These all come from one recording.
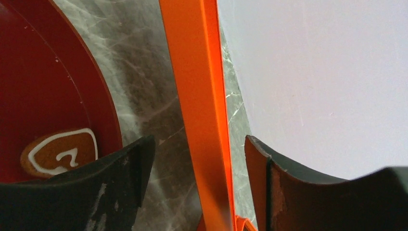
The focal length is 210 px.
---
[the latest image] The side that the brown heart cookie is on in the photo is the left.
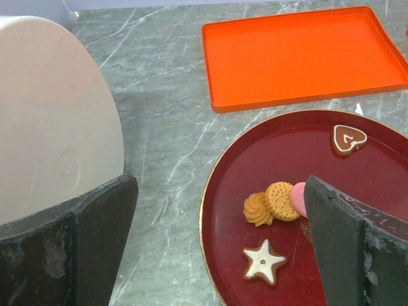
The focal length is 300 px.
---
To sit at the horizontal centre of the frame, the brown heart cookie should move left.
